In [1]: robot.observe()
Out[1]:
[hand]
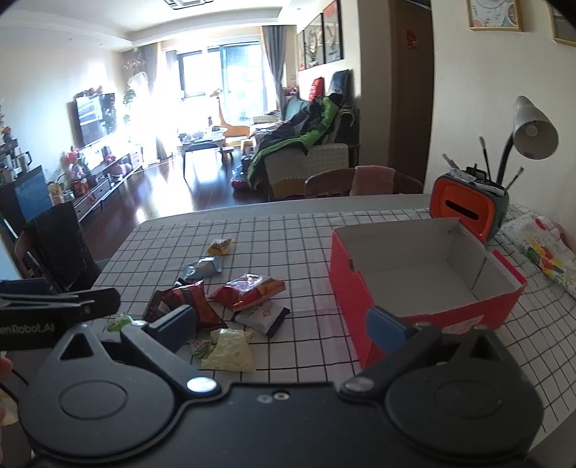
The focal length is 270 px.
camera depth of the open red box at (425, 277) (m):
0.5
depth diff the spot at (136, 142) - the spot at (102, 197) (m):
1.0
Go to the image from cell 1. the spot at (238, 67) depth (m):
4.0
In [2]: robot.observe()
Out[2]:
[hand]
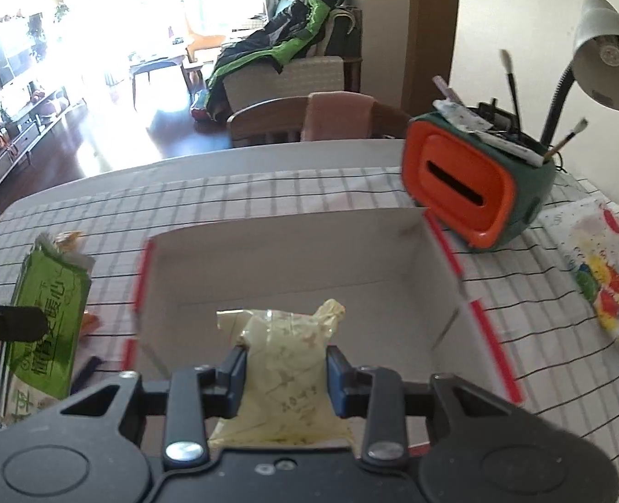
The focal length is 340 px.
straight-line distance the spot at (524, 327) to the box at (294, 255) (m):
0.3
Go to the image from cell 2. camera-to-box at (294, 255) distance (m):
0.4
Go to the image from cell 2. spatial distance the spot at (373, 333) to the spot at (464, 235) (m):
0.2
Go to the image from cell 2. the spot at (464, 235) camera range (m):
0.4
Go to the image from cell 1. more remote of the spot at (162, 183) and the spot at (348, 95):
spot at (162, 183)
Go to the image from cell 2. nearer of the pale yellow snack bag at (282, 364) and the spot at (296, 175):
pale yellow snack bag at (282, 364)
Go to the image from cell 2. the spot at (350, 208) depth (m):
0.5
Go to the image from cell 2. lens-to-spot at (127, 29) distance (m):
3.2
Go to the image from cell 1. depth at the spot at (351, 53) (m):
1.9
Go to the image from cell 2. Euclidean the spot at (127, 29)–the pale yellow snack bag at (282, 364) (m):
4.8
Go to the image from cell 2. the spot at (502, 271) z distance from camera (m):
0.4
